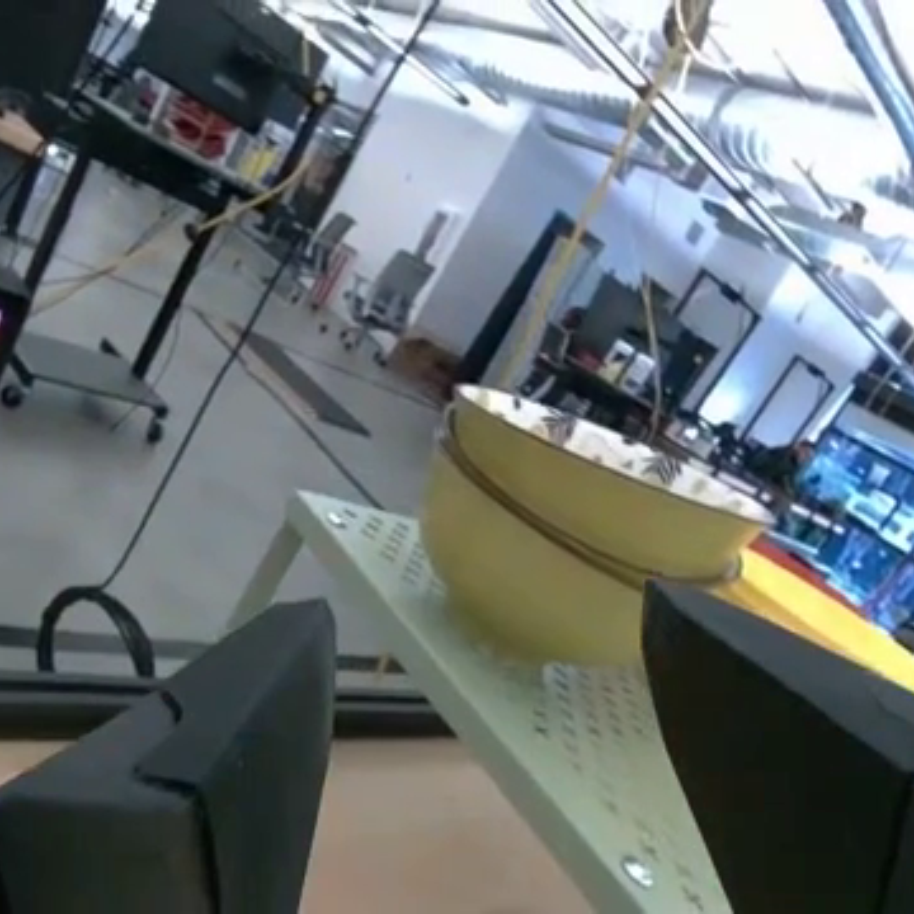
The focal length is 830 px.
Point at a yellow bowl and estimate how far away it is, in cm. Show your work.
Pixel: (638, 503)
Edge pixels: (455, 436), (748, 545)
Size in pixels = √((748 - 455)² + (545 - 436)²) = 313 px
Physical size ≈ 10.0 cm
Depth = focal length × physical size / size in pixels = 830 × 10.0 / 313 = 26.5 cm
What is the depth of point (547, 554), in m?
0.256
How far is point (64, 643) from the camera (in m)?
1.653
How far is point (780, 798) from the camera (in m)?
0.074
